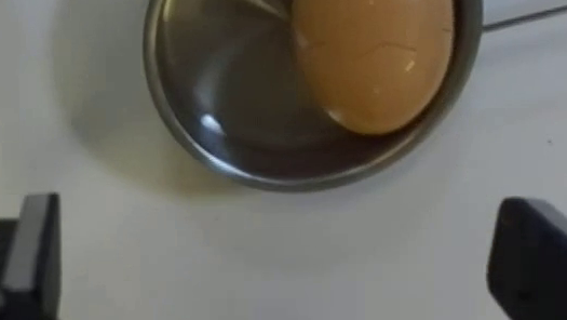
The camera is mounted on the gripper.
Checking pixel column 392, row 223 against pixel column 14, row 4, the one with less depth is pixel column 14, row 4.
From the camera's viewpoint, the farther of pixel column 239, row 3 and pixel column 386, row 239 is pixel column 386, row 239.
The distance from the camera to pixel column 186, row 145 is 24.8 centimetres.
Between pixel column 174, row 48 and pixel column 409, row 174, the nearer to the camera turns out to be pixel column 174, row 48.
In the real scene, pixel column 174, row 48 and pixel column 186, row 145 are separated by 3.1 centimetres, point to point.
